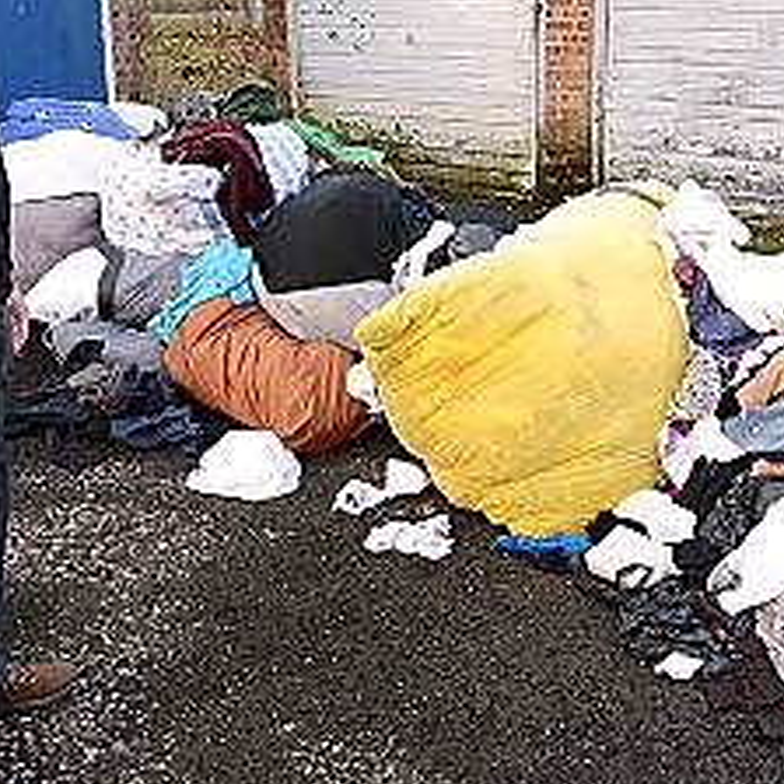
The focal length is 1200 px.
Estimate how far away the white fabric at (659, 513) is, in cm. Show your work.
Edges: (625, 498), (692, 538)
True size ≈ 21.9 cm
Apparent size = √((692 − 625)² + (538 − 498)²) = 78 px
Depth = focal length × true size ÷ apparent size = 1200 × 21.9 ÷ 78 = 336.9 cm
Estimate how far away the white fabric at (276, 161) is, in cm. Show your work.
Edges: (248, 124), (278, 204)
True size ≈ 35.6 cm
Apparent size = √((278 − 248)² + (204 − 124)²) = 85 px
Depth = focal length × true size ÷ apparent size = 1200 × 35.6 ÷ 85 = 502.6 cm
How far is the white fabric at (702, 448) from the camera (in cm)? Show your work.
Edges: (662, 479), (733, 442)
True size ≈ 22.7 cm
Apparent size = √((733 − 662)² + (479 − 442)²) = 80 px
Depth = focal length × true size ÷ apparent size = 1200 × 22.7 ÷ 80 = 340.5 cm
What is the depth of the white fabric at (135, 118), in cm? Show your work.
Edges: (108, 107), (168, 116)
True size ≈ 33.0 cm
Apparent size = √((168 − 108)² + (116 − 107)²) = 61 px
Depth = focal length × true size ÷ apparent size = 1200 × 33.0 ÷ 61 = 649.2 cm
